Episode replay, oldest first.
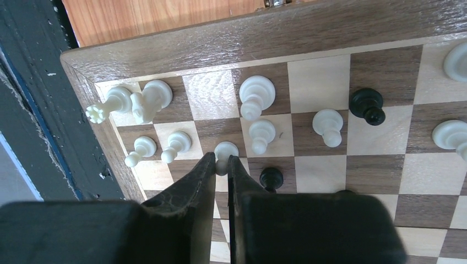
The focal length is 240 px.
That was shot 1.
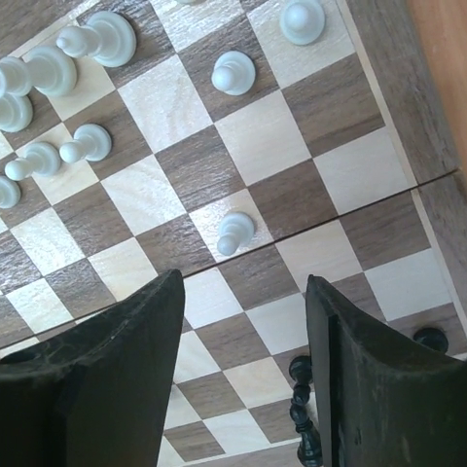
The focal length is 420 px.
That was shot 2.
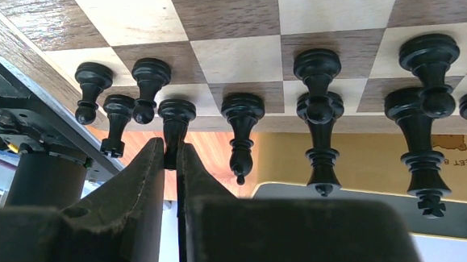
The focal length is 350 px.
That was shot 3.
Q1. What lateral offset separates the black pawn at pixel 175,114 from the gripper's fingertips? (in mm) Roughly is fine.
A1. 2 mm right

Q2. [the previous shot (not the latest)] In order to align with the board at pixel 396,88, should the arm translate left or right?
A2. right

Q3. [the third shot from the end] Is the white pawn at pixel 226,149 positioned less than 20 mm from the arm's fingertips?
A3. yes

